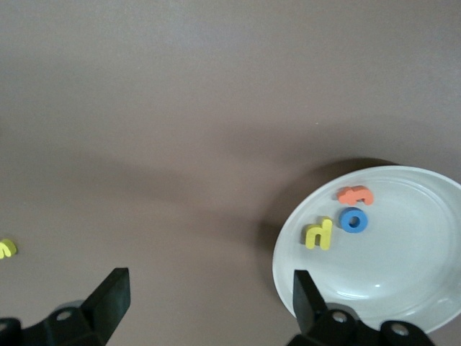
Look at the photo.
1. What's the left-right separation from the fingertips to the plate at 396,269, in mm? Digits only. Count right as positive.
+182
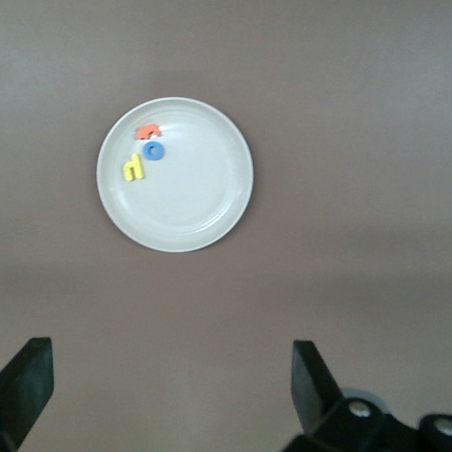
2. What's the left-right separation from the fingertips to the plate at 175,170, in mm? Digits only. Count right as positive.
-22
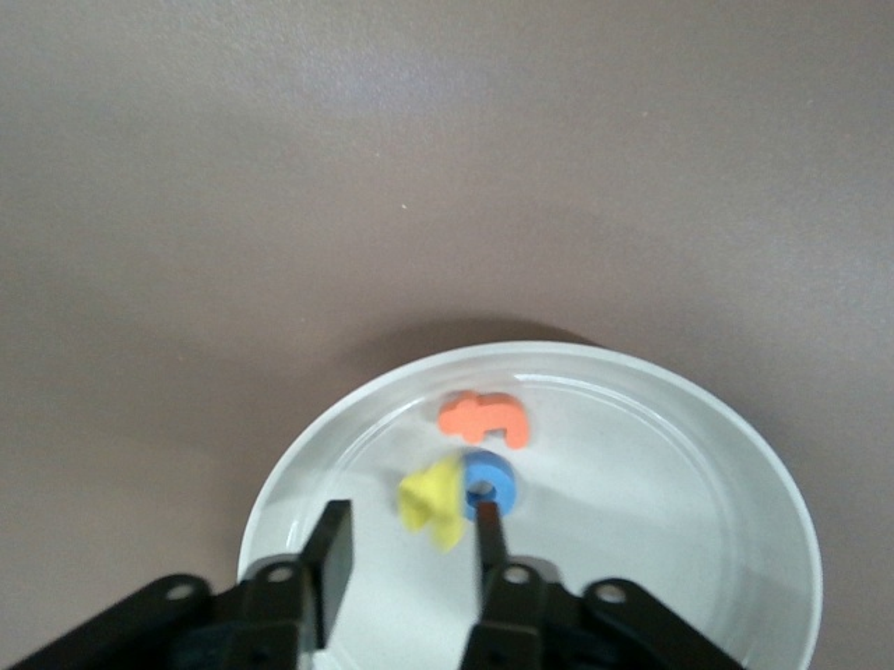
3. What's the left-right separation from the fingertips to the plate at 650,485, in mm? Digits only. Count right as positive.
+83
